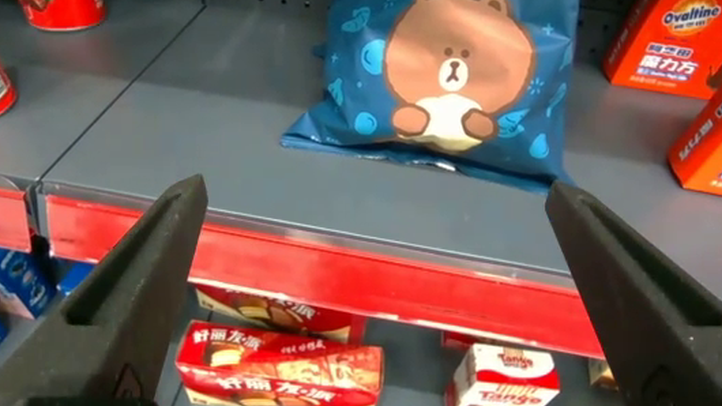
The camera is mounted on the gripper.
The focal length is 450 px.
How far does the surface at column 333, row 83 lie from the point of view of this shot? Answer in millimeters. 291 millimeters
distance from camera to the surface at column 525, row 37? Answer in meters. 0.246 meters
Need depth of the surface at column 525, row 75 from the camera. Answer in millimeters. 250 millimeters
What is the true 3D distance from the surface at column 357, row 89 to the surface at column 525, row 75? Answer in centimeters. 9.7 centimeters
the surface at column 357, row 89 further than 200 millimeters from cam yes
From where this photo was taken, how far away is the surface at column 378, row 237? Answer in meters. 0.262 meters
